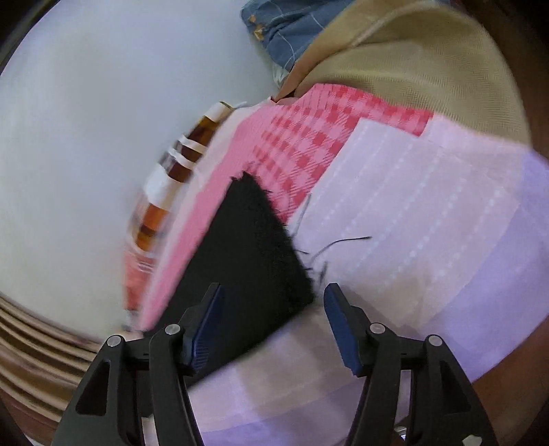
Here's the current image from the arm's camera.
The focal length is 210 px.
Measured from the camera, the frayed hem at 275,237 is 7.4 in away.
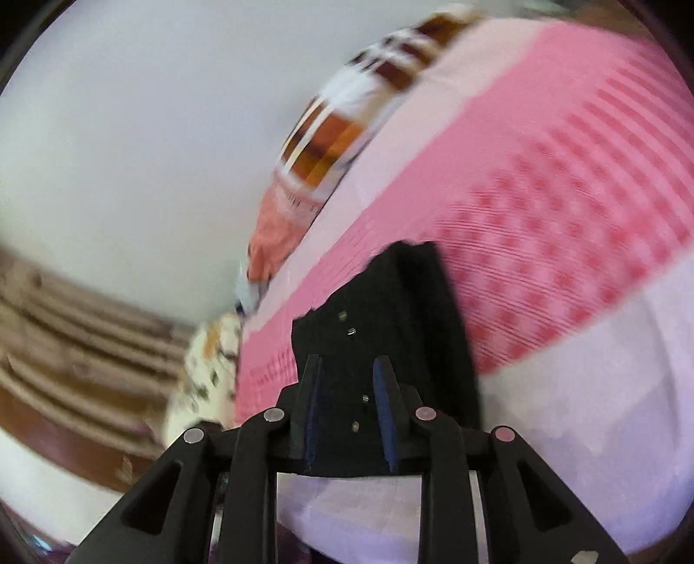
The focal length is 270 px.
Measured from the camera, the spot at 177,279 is 38.4 in away.
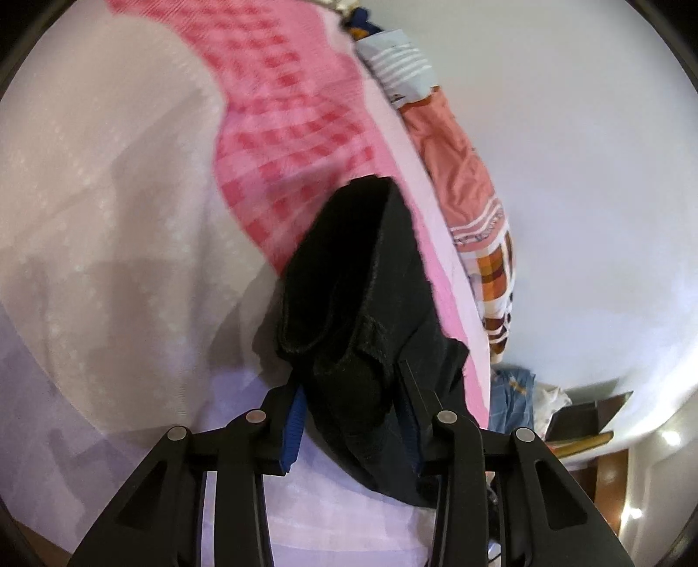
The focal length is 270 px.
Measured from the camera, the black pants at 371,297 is 4.8 in away.
